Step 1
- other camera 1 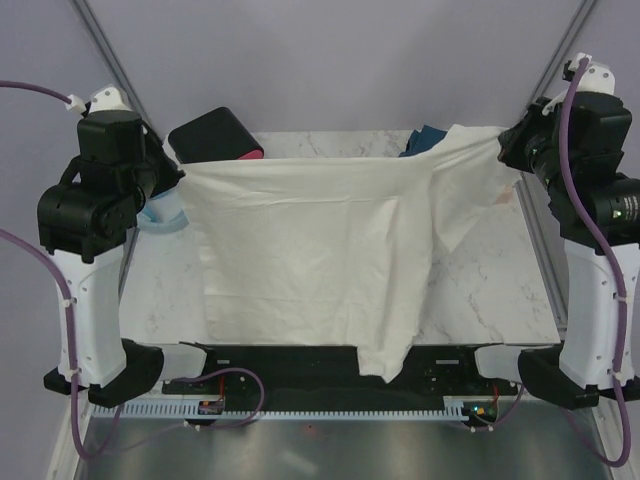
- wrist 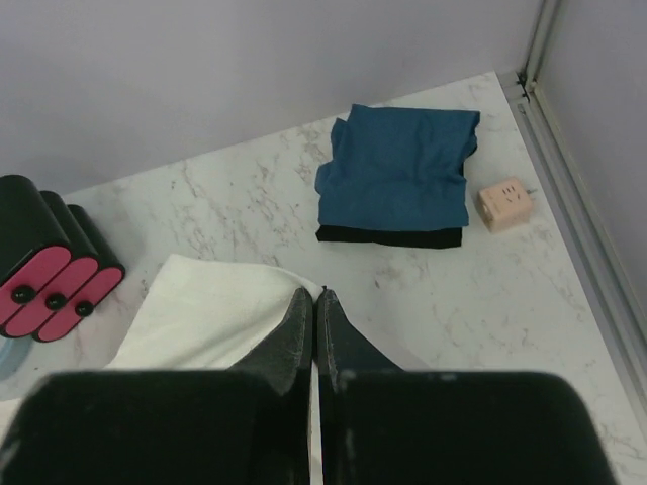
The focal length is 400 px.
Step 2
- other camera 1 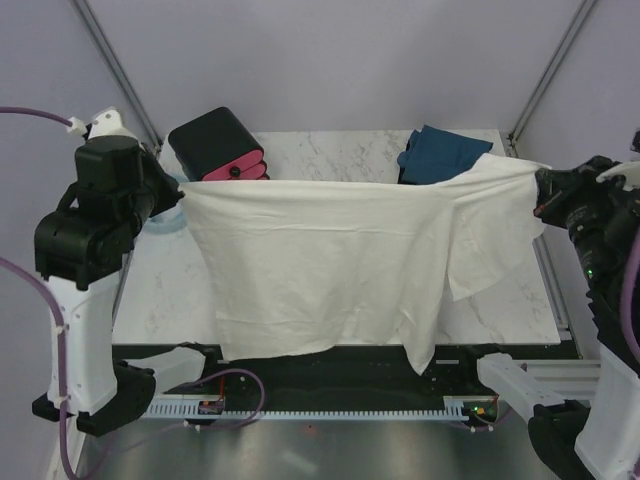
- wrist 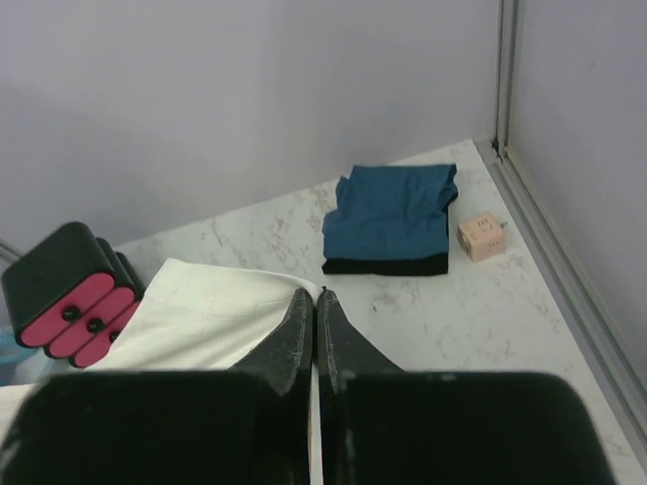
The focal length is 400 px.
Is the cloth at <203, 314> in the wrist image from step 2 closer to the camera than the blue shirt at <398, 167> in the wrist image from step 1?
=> yes
